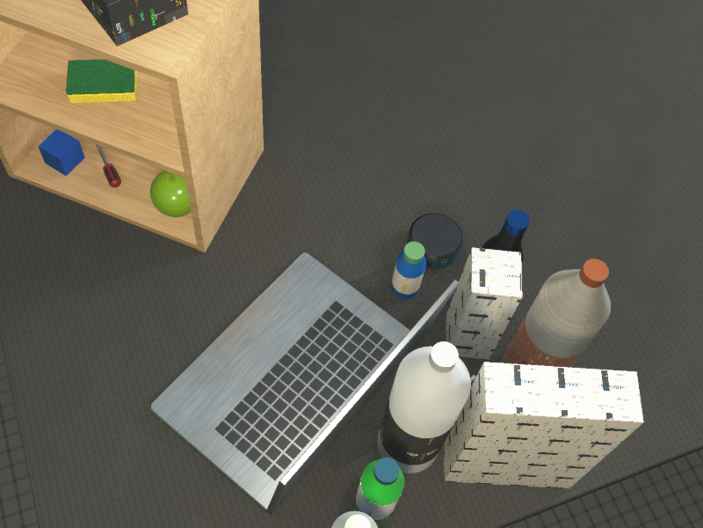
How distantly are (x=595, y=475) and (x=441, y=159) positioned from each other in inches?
22.38

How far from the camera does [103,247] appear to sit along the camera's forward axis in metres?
1.310

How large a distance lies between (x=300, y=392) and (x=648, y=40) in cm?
97.1

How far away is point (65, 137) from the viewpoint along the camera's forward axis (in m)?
1.337

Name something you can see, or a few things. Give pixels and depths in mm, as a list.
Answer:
- screwdriver (110, 171): 1344 mm
- box (539, 424): 950 mm

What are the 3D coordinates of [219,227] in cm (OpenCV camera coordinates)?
(-21.0, -5.8, 134.2)

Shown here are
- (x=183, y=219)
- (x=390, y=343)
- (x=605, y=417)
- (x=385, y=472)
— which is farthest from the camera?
(x=183, y=219)

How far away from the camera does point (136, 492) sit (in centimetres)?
113.1

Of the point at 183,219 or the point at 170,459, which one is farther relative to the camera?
the point at 183,219

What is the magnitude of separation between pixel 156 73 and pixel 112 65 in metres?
0.249

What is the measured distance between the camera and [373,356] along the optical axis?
1.237m

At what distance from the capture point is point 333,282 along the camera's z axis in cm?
129.4

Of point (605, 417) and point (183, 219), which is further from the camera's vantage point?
point (183, 219)

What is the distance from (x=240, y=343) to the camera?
4.048 ft

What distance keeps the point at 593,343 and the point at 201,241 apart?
24.27 inches

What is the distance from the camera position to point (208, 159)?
117.8 centimetres

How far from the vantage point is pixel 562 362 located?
111.4cm

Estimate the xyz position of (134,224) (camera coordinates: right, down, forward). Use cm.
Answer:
(-34.1, -6.2, 133.3)
